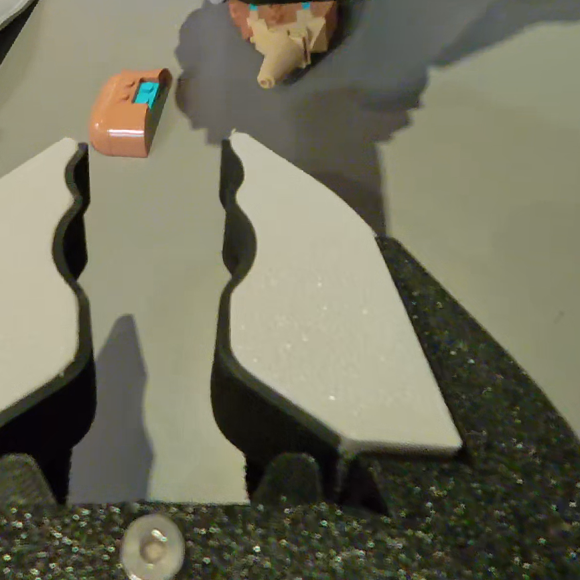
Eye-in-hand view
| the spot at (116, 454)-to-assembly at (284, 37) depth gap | 5.5 centimetres |
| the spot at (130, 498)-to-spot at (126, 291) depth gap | 2.8 centimetres |
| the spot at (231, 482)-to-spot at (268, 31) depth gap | 5.8 centimetres |
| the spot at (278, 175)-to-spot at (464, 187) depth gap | 9.4 centimetres |
